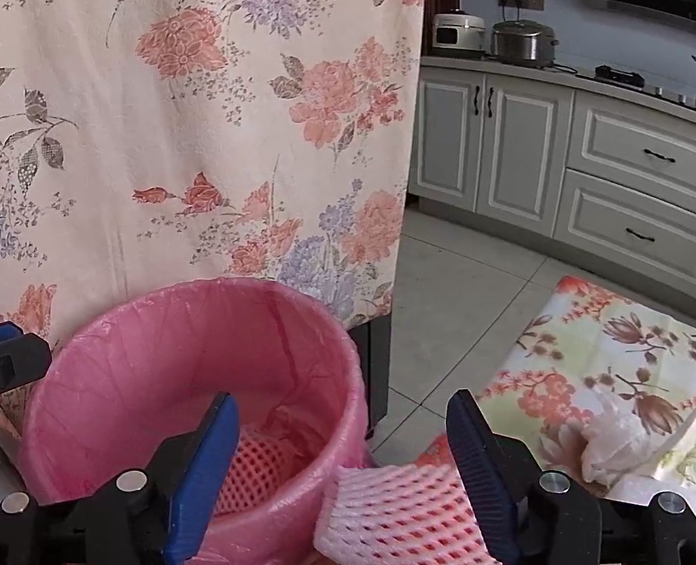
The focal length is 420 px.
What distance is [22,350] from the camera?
4.90 inches

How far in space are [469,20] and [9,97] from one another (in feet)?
6.453

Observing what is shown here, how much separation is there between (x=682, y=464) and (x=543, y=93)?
61.16 inches

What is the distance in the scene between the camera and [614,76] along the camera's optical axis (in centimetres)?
129.1

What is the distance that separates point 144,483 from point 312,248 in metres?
0.492

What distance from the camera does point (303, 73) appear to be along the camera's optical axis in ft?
1.454

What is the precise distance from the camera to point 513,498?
0.234ft

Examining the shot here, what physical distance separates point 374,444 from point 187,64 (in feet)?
2.980

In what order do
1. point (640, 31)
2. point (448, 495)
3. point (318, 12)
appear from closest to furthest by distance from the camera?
point (448, 495)
point (318, 12)
point (640, 31)

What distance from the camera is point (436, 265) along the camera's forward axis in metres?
1.672

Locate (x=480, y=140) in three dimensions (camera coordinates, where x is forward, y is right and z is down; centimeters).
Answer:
(166.8, 56.6, -61.0)

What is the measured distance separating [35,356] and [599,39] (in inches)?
87.61

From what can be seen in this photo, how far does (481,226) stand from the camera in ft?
6.134

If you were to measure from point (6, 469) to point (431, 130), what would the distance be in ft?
6.255

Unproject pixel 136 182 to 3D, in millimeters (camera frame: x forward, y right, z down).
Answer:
(351, -198, -96)

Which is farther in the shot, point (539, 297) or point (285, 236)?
point (539, 297)

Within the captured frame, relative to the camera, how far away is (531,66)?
4.850 feet

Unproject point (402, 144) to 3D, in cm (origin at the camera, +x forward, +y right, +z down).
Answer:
(61.3, 8.4, -21.0)

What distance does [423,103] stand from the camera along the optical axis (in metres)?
1.765

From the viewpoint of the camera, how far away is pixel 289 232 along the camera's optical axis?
51.1cm

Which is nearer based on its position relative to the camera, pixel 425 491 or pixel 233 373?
pixel 425 491

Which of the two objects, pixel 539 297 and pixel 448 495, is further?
pixel 539 297

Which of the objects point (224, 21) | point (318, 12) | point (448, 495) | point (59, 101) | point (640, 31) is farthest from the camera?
point (640, 31)
